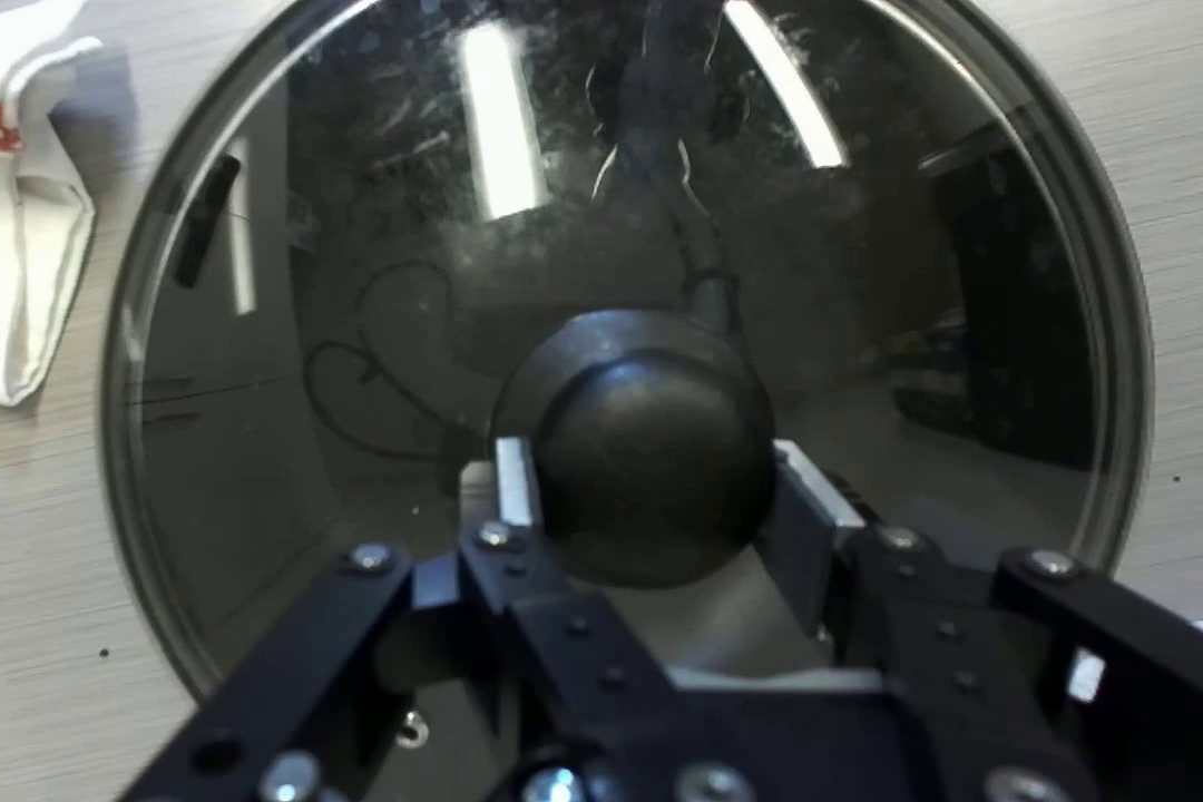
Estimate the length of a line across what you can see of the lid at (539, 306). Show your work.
Physical span ≈ 25.9 cm
Opposite edges: (105, 367), (1121, 225)
Apparent span = √((1121 − 105)² + (367 − 225)²) = 1026 px
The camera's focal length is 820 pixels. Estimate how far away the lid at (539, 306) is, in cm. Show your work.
Distance from the camera = focal length × physical span ÷ apparent span = 820 × 25.9 ÷ 1026 = 20.7 cm
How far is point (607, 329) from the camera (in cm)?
17.1
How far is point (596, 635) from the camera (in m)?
0.096
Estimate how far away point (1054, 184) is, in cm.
20.6
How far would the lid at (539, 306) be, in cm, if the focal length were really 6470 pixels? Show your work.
Distance from the camera = focal length × physical span ÷ apparent span = 6470 × 25.9 ÷ 1026 = 163.3 cm
